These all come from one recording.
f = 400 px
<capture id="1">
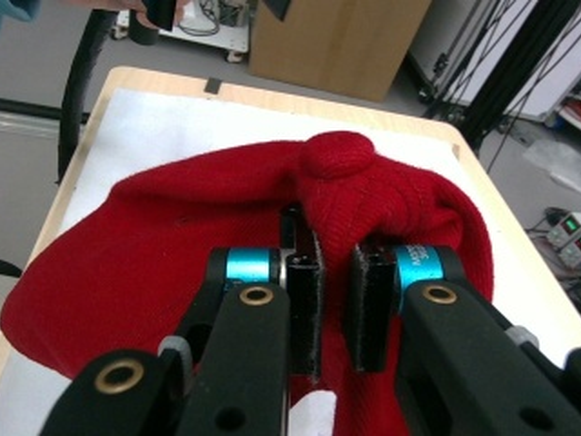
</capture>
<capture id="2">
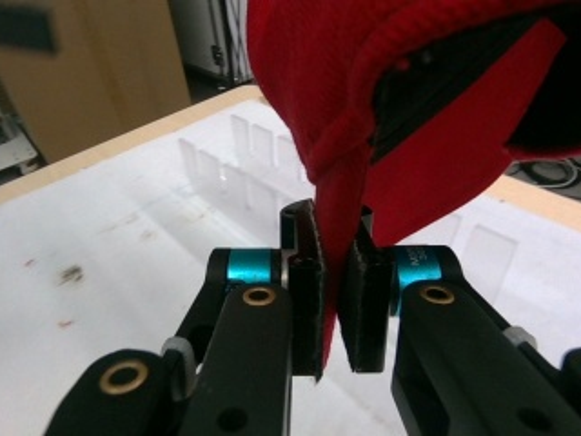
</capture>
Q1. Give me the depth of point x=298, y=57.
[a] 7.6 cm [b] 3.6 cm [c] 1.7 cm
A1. [a]

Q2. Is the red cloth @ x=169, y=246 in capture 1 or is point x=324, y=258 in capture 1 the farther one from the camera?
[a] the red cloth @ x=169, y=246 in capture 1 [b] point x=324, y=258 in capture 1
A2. [a]

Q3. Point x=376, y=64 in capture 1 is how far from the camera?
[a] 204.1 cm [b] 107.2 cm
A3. [a]

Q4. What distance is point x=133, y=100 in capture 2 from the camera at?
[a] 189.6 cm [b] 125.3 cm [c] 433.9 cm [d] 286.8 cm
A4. [a]

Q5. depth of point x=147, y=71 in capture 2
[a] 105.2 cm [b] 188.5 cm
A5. [b]

